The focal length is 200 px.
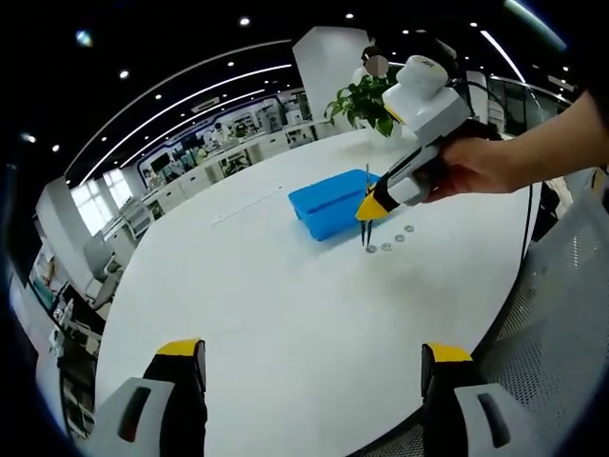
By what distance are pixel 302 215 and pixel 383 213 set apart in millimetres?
143

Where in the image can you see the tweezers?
(363,231)

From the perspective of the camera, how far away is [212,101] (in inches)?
141.05

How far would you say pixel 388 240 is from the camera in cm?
29.1

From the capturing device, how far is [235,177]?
0.888 metres

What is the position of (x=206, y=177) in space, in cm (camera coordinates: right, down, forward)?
(-134.0, -84.2, 211.3)

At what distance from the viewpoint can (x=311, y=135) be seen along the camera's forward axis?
3.424 m

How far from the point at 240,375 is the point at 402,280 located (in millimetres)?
225

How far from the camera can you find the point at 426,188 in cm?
17.1

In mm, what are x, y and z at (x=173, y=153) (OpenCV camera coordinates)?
(-3741, -2427, 3895)

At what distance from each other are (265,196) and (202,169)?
82.02 inches

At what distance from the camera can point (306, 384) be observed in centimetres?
16.4

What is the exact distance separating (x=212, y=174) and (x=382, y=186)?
297.1cm

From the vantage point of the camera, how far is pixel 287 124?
9.879 feet

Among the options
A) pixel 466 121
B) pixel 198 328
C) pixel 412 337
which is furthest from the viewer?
pixel 198 328

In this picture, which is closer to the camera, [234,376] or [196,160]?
[234,376]

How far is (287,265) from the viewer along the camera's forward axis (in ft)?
1.008

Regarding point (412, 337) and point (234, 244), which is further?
point (234, 244)
